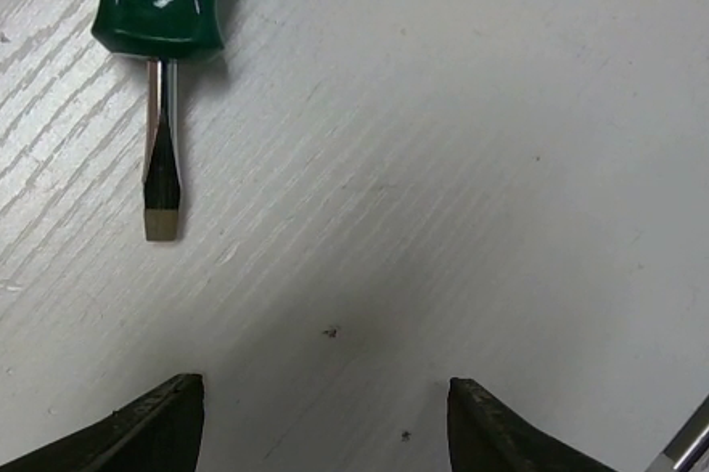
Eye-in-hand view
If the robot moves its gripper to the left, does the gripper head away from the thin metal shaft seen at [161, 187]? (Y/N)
N
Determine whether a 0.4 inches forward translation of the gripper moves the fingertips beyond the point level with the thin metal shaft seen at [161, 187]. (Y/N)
N
